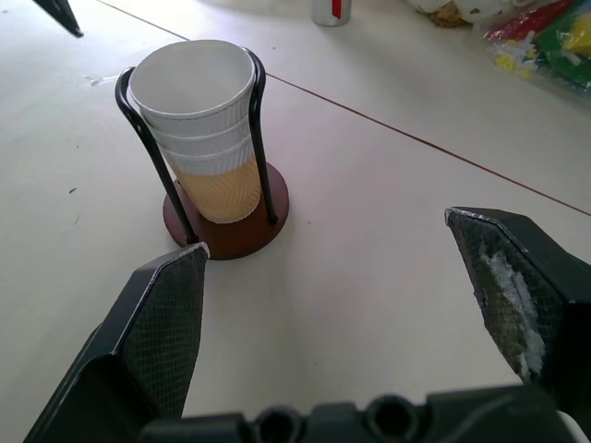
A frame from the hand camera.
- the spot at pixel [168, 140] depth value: 0.196m.
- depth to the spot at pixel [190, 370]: 0.081m.
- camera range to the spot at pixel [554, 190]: 0.317m.
